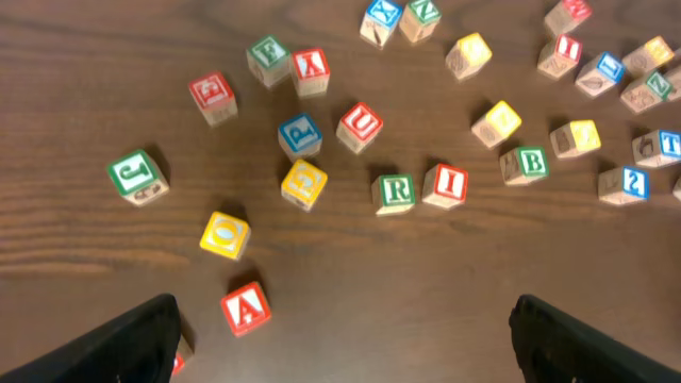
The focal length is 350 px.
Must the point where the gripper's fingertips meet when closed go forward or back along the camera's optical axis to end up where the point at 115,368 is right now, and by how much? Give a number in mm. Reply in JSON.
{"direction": "back", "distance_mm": 25}

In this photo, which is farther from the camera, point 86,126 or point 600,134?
point 600,134

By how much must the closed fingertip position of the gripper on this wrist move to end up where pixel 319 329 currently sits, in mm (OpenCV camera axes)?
(-19, 83, 198)

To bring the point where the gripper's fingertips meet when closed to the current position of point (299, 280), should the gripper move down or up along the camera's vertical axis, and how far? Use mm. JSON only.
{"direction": "down", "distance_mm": 43}

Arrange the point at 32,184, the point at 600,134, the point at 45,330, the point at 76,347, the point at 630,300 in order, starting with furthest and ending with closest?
the point at 600,134 → the point at 630,300 → the point at 32,184 → the point at 45,330 → the point at 76,347

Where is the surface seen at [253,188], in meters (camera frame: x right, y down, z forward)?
(-0.081, -0.003, 0.314)

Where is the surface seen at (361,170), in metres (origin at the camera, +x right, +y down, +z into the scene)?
(0.018, -0.021, 0.335)

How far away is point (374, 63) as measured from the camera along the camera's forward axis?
36.6 cm

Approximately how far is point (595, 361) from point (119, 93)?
377 mm

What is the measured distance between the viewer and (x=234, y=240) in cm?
27.1

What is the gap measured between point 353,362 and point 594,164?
33.6 centimetres

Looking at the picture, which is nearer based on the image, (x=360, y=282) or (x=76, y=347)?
(x=76, y=347)

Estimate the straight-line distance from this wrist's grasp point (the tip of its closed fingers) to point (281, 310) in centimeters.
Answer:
21.4

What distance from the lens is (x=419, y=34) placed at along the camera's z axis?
371mm

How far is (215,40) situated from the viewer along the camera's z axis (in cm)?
34.4

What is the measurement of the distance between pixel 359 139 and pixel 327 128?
0.145ft

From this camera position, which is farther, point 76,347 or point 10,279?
point 10,279

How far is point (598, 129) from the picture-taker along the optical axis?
397 mm

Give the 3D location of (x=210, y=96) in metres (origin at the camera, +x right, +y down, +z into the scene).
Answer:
(-0.114, -0.082, 0.297)

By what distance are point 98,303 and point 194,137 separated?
0.156 meters

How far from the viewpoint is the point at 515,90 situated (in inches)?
15.34

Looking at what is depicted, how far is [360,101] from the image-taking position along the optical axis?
0.352 metres

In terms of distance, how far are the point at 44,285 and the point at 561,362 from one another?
343 mm

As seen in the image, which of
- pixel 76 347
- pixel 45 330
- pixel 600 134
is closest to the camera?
pixel 76 347

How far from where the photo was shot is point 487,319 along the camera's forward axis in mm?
320

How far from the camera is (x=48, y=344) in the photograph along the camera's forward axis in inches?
10.17

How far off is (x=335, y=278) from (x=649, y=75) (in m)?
0.425
